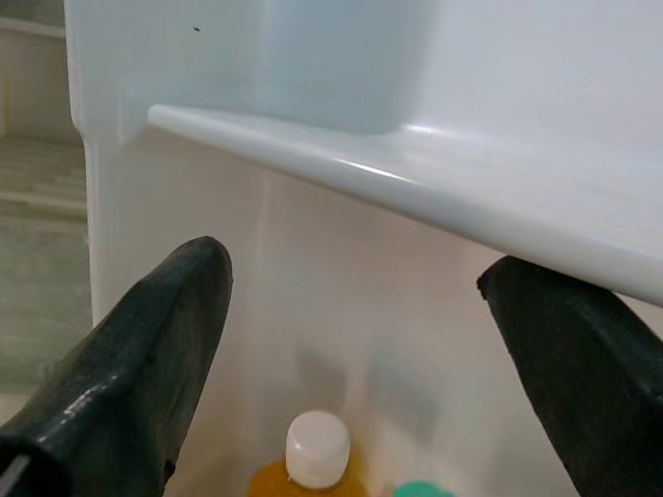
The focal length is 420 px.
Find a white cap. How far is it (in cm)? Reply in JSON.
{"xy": [318, 437], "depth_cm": 18.2}
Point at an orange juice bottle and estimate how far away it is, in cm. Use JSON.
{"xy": [312, 470], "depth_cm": 17.9}
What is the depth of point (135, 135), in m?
0.172
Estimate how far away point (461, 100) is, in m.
0.151
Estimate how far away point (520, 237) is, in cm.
7.8
